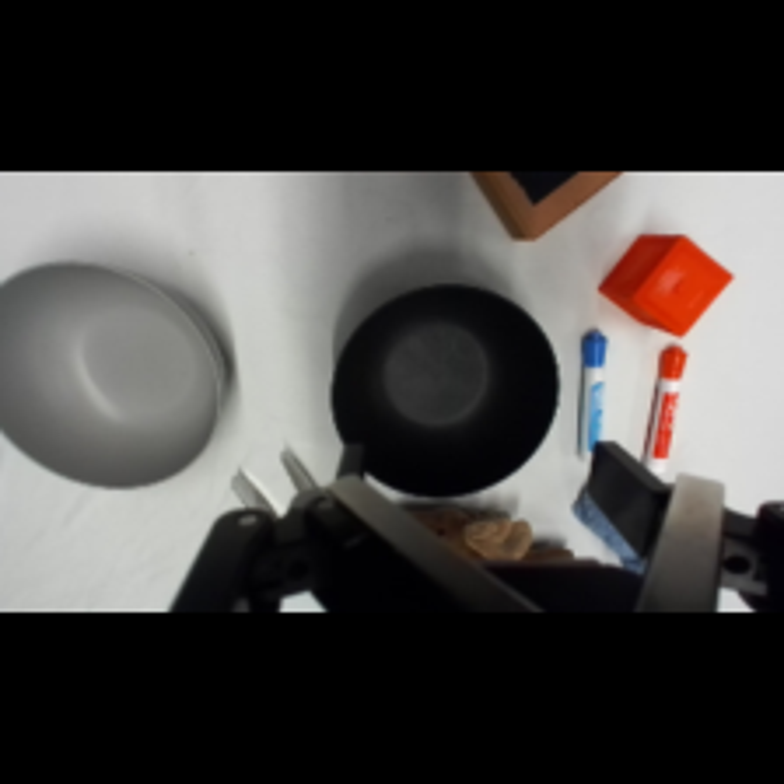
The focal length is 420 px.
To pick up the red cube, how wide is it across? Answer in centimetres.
7.4 centimetres
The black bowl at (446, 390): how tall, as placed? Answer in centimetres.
5.5 centimetres
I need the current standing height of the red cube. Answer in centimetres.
5.2 centimetres
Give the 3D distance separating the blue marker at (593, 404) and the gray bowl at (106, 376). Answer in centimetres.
42.6 centimetres
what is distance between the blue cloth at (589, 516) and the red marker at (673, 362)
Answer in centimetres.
16.2 centimetres
